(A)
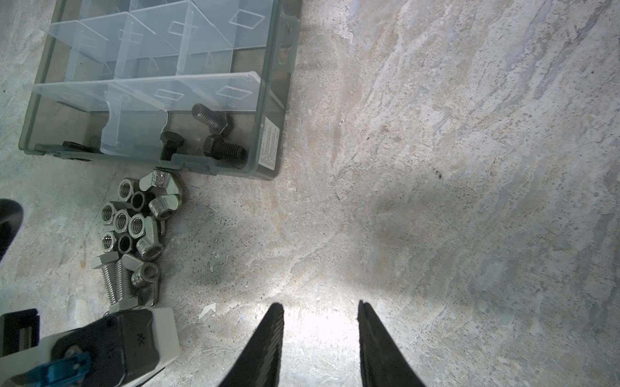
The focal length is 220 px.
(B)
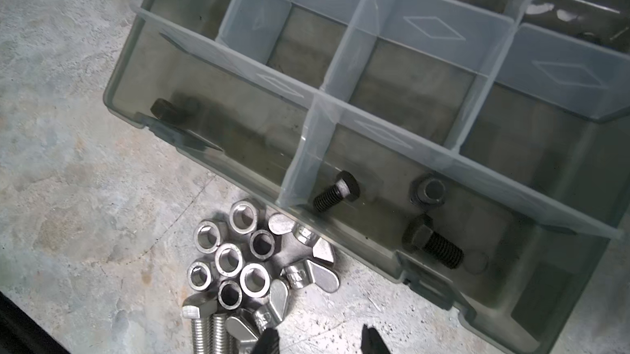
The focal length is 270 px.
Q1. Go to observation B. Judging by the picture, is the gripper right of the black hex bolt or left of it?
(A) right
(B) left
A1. (B) left

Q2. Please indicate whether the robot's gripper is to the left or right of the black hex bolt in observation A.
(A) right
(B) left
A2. (A) right

